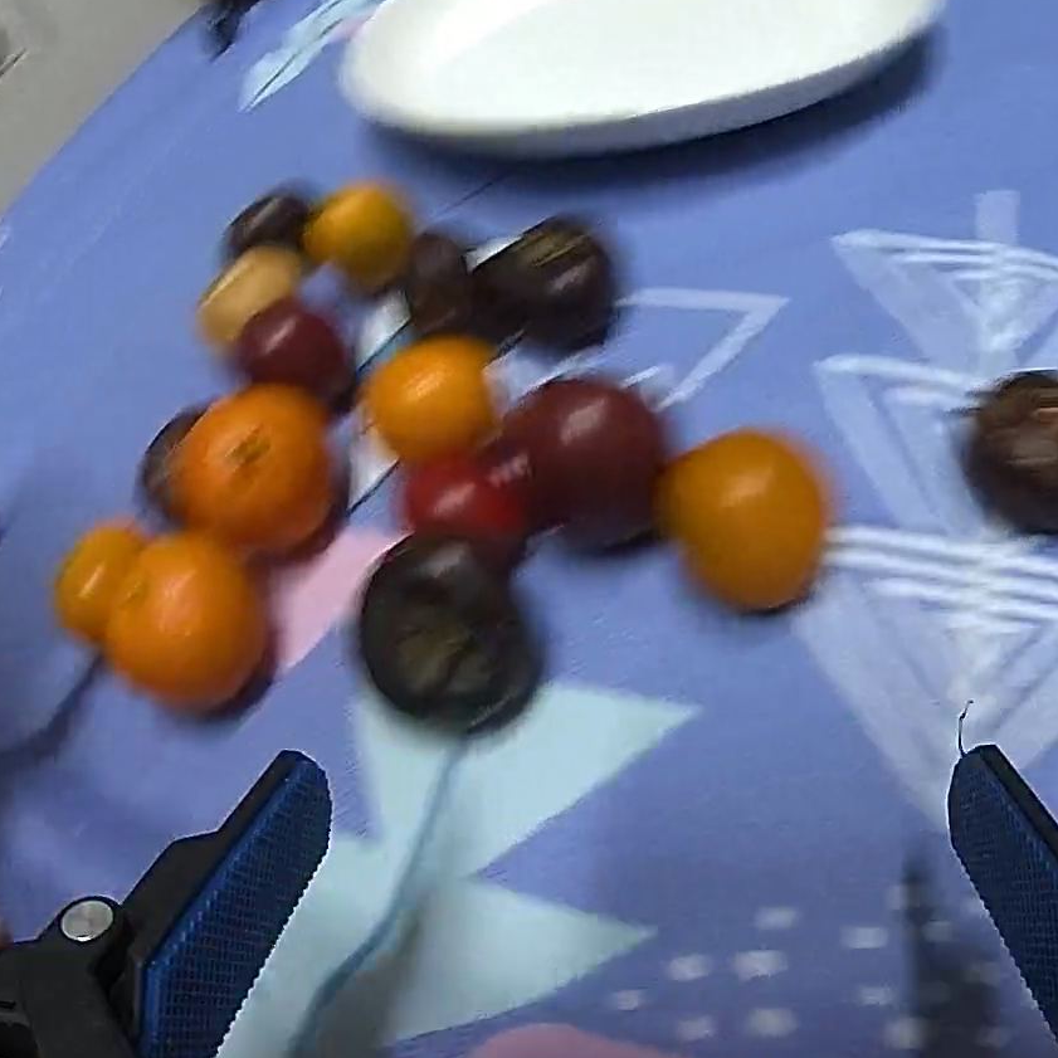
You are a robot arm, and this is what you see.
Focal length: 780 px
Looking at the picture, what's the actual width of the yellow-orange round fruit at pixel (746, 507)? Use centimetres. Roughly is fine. 3 centimetres.
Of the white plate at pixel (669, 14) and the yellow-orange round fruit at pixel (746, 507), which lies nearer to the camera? The yellow-orange round fruit.
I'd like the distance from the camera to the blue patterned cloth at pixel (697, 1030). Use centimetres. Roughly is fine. 13 centimetres.
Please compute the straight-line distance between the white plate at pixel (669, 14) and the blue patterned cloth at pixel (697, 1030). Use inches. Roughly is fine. 15 inches.
